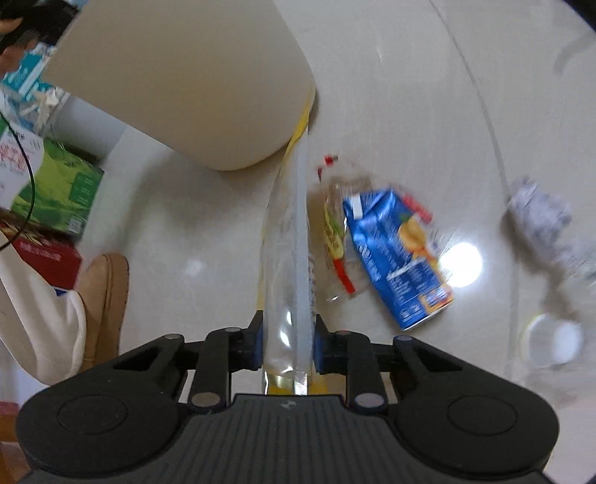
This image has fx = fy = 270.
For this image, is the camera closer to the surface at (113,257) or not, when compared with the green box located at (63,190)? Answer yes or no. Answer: Yes
